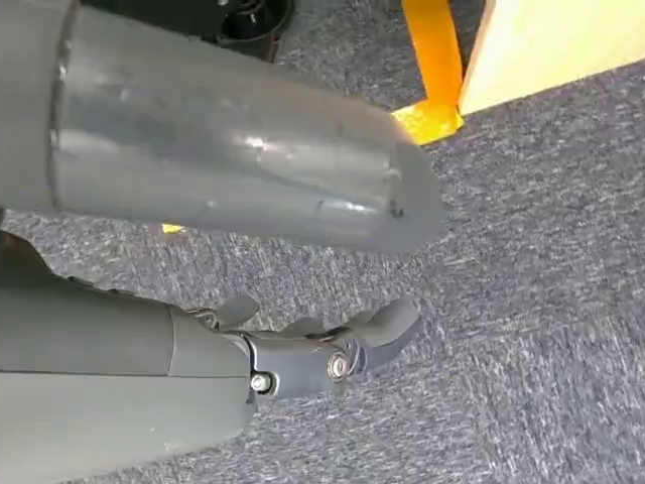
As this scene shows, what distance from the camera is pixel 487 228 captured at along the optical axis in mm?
650

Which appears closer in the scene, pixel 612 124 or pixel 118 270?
pixel 612 124

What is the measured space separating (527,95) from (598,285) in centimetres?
28.6

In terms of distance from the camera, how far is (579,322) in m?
0.630

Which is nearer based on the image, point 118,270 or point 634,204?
point 634,204

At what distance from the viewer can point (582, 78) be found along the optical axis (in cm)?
61.8

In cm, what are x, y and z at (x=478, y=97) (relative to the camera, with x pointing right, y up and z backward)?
(20.3, 18.9, -58.0)

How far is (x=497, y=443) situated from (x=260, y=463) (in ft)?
1.254

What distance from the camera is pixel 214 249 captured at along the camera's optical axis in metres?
0.738

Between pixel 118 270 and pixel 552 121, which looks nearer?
pixel 552 121

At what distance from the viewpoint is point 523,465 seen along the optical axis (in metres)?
0.650

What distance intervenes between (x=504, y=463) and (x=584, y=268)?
1.015 feet

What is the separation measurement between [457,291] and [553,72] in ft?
1.044

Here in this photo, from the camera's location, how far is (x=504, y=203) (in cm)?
64.4

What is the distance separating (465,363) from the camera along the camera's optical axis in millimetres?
663

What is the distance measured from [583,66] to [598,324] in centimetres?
34.8

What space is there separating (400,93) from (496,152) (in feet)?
0.545

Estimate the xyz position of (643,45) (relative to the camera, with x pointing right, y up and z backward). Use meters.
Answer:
(0.390, 0.239, -0.547)

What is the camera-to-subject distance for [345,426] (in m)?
0.703

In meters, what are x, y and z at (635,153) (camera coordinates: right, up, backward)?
(0.425, 0.120, -0.609)

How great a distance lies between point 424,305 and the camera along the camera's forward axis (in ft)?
2.204
